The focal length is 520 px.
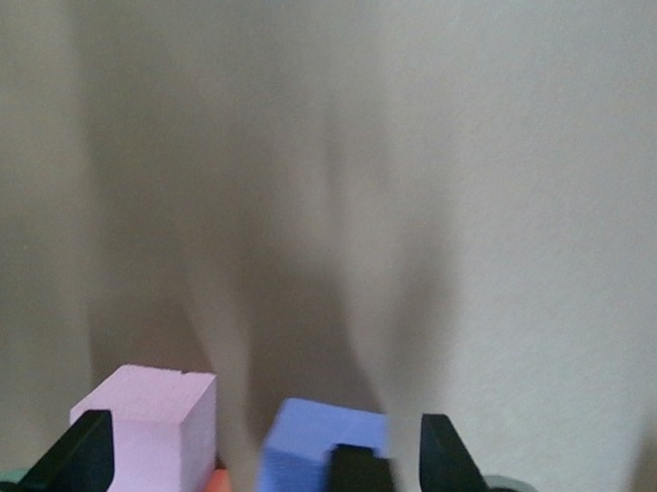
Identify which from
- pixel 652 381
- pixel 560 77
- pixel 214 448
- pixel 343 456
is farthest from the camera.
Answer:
pixel 214 448

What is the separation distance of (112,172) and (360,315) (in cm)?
16.2

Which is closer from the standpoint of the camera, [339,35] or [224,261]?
[339,35]

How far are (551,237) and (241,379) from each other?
0.19 m

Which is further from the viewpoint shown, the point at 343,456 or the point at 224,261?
the point at 224,261

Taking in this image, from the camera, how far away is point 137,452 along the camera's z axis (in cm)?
25.5

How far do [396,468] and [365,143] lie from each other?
0.611 feet

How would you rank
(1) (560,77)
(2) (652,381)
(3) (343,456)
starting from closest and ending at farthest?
(3) (343,456) → (1) (560,77) → (2) (652,381)

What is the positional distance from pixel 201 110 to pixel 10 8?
0.411 ft

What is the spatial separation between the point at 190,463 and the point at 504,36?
0.875ft

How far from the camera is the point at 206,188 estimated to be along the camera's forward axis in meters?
0.29

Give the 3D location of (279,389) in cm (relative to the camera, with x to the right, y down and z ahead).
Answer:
(-2.9, 8.3, 30.3)

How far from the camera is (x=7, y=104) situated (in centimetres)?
29.2

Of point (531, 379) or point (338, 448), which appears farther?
point (531, 379)

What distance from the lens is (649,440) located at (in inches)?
11.22

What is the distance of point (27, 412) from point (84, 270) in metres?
0.11

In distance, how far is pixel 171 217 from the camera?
293mm

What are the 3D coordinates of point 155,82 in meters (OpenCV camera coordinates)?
(-0.095, -0.090, 0.281)

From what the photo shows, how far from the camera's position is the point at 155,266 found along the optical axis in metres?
0.30

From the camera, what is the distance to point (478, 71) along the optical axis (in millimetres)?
263

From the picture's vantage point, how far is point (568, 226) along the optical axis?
271 millimetres

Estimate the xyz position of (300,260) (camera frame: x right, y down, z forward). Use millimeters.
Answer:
(-16, 8, 289)

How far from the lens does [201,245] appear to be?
0.29m
